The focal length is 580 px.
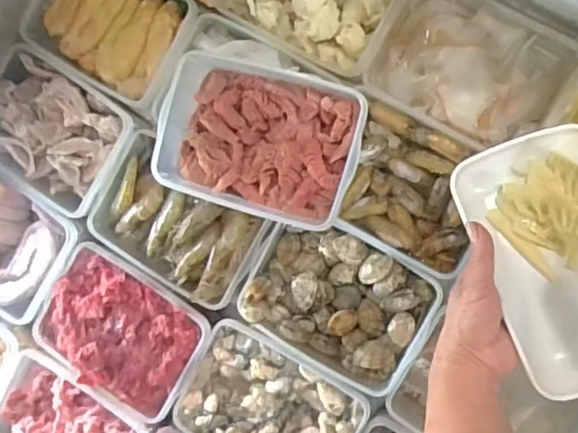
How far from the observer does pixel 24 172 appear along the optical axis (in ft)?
2.13

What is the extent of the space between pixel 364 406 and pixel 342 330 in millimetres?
75

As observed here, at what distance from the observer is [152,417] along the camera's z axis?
2.042 ft

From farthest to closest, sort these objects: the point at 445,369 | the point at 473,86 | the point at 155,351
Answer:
the point at 155,351
the point at 473,86
the point at 445,369

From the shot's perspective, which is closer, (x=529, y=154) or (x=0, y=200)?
(x=529, y=154)

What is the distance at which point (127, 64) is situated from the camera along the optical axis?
0.64 metres

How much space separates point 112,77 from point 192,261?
0.22m

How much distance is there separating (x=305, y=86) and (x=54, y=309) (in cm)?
36.4

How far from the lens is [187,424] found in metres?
0.61

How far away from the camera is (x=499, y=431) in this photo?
41.1 centimetres

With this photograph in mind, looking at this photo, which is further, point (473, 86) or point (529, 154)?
point (473, 86)

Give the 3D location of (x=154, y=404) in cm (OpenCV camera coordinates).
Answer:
(-14.0, 19.7, 62.1)

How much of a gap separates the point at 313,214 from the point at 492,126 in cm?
19.2

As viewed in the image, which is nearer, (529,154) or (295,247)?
(529,154)

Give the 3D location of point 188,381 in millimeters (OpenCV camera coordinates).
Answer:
(-103, 171, 610)

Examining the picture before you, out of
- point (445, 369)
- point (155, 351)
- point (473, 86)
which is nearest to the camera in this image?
point (445, 369)

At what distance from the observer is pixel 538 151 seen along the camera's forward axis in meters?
0.49

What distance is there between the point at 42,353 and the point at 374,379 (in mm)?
369

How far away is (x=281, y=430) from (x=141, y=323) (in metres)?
0.18

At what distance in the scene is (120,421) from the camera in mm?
633

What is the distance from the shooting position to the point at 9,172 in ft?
2.12

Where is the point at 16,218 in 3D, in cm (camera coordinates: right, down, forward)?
(-30.0, 0.1, 66.1)

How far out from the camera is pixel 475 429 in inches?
16.16
